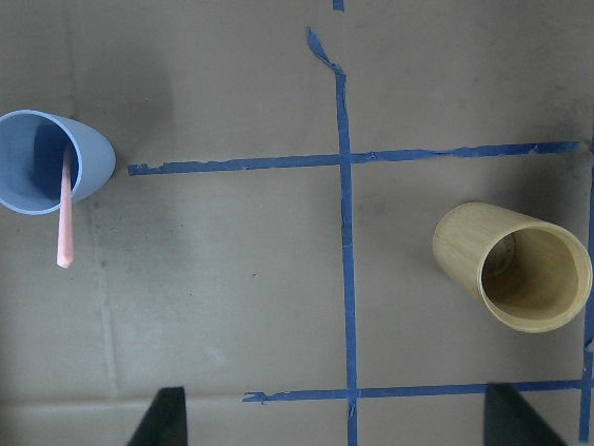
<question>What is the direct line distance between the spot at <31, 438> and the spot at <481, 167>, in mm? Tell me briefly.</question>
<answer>543 mm</answer>
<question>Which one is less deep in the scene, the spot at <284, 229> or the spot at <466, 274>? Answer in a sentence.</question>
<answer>The spot at <466, 274> is in front.</answer>
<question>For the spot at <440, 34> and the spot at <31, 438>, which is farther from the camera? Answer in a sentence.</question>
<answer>The farther one is the spot at <31, 438>.</answer>
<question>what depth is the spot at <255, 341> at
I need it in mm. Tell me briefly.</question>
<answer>496 mm, roughly.</answer>
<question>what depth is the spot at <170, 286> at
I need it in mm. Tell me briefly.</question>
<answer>489 mm or so.</answer>
